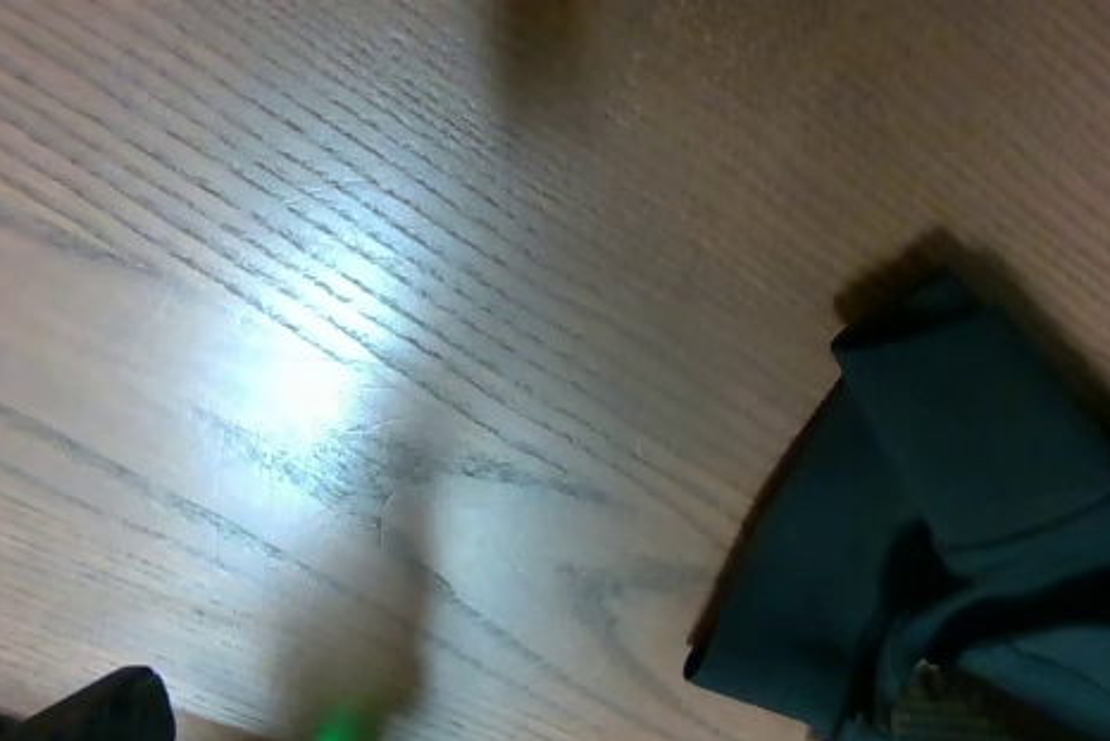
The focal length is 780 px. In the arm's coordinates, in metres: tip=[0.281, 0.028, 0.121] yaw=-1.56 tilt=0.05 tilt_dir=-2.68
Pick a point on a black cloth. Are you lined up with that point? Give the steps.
Black cloth: at (970, 534)
Spot straight below the gripper: (522, 321)
Offset right in the picture ≈ 0.118 m
Offset up in the picture ≈ -0.044 m
Picture right, in the arm's axes = (cos(yaw), sin(yaw)) = (cos(-1.56), sin(-1.56)) = (0.011, -1.000)
Picture up, in the arm's axes = (-sin(yaw), cos(yaw)) = (1.000, 0.011)
Move = offset right × picture right + offset up × picture up = 0.118 × (0.011, -1.000) + (-0.044) × (1.000, 0.011) = (-0.043, -0.118) m
New position = tip + move = (0.281, 0.028) + (-0.043, -0.118) = (0.238, -0.090) m
Length of the move = √((-0.043)² + (-0.118)²) = 0.126 m
Lined up (within 0.02 m)? 0.126 ≥ 0.02, so no
